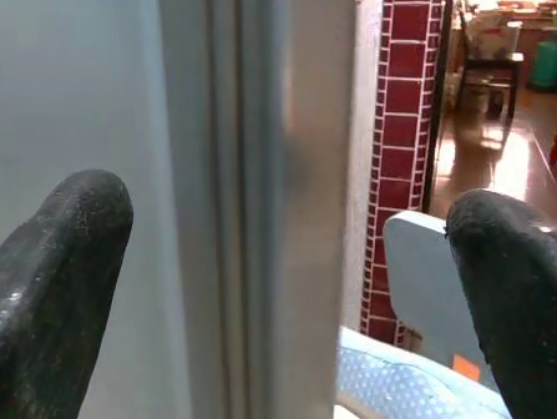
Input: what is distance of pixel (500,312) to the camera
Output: ~8.1 cm
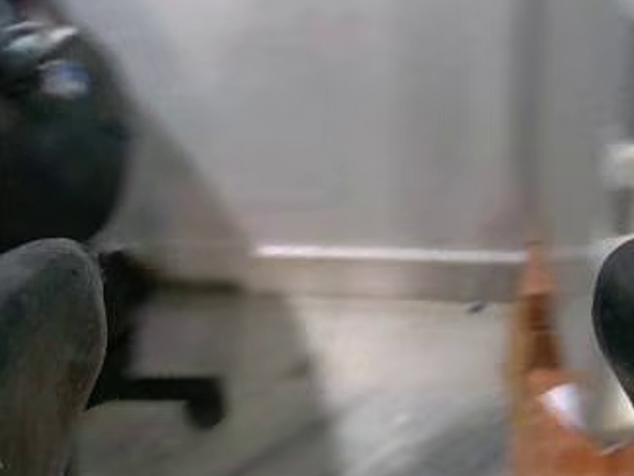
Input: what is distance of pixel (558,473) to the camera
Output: ~81.2 cm
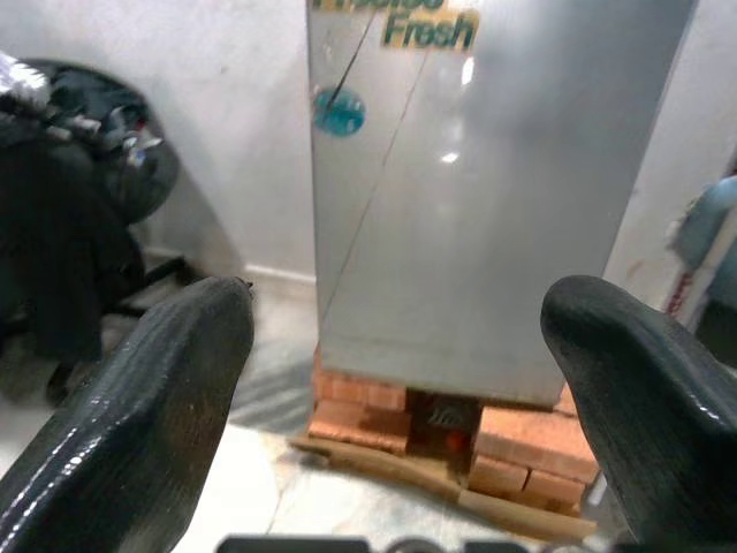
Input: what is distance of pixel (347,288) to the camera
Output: ~85.6 cm
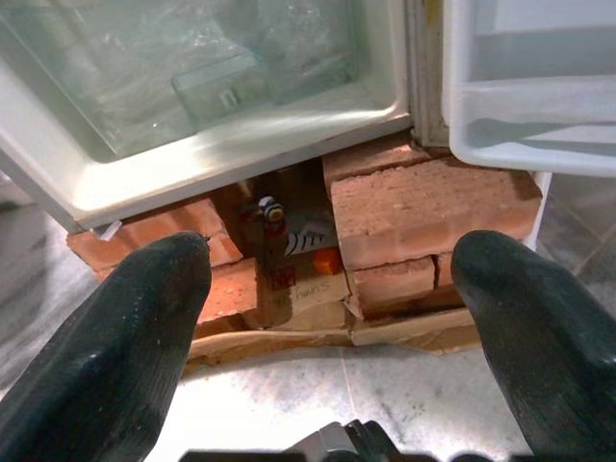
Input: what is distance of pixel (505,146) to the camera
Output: ~29.3 cm
